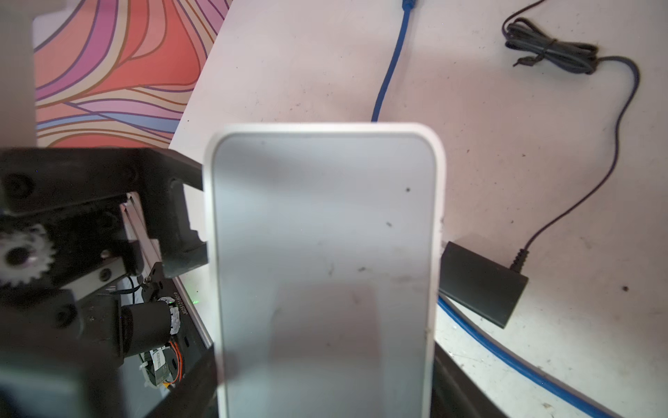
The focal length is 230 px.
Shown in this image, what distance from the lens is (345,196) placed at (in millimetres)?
67

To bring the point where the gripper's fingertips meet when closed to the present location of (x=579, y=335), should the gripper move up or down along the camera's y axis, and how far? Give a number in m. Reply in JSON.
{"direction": "down", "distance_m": 0.024}

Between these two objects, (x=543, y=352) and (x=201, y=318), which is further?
(x=201, y=318)

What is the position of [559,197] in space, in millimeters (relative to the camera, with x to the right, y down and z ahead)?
(164, -7, 160)

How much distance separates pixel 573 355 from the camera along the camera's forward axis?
0.15 metres

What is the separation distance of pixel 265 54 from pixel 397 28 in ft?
0.66

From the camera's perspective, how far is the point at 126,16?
1.286ft

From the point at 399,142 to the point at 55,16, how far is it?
0.56 metres

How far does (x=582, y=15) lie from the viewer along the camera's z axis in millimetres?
169

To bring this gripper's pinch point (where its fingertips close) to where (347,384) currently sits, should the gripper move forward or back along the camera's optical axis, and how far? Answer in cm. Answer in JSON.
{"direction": "back", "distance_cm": 1.9}

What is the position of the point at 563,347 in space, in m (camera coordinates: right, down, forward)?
(0.155, 0.083, 0.149)

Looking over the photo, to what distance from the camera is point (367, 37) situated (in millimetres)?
263

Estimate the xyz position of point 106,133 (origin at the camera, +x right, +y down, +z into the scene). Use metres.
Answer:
(-0.406, -0.133, 0.445)

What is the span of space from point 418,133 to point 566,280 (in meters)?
0.17

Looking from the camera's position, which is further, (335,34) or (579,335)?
(335,34)

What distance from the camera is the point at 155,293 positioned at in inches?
15.22

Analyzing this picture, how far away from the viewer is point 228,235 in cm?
6.9

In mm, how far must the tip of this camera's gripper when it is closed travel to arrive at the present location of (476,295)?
122

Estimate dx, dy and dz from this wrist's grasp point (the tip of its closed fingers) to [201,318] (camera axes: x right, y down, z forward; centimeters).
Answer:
(-17.0, 9.8, 24.3)

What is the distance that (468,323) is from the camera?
176mm

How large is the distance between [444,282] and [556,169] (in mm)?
108

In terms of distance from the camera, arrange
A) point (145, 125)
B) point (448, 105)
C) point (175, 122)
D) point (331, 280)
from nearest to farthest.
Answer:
1. point (331, 280)
2. point (448, 105)
3. point (145, 125)
4. point (175, 122)

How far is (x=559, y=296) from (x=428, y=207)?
16.2 centimetres

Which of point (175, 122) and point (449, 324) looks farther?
point (175, 122)

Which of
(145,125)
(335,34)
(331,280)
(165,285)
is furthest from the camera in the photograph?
(145,125)

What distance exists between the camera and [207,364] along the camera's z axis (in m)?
0.07

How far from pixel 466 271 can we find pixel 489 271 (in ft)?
0.04
